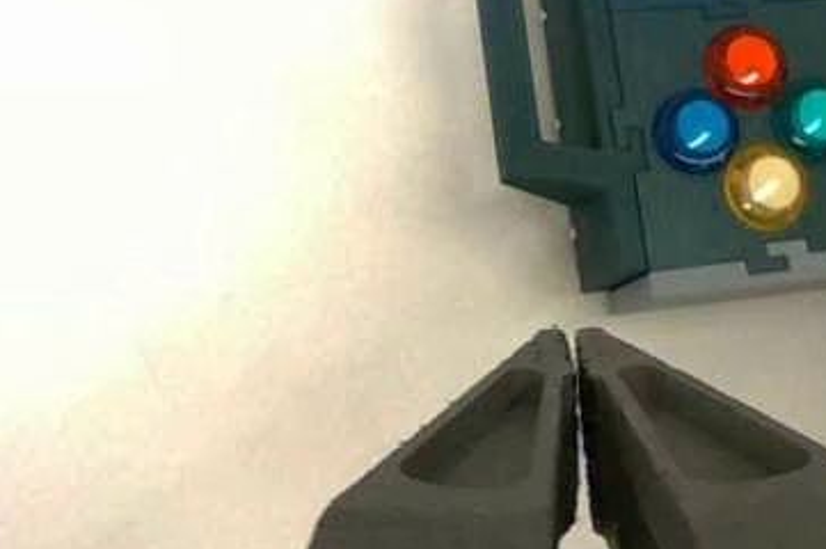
### Not the length, the width: how wide is the blue button seen at (694, 129), in cm?
3.0

### What's the camera depth reading for the blue button seen at (694, 129), in cm?
36.1

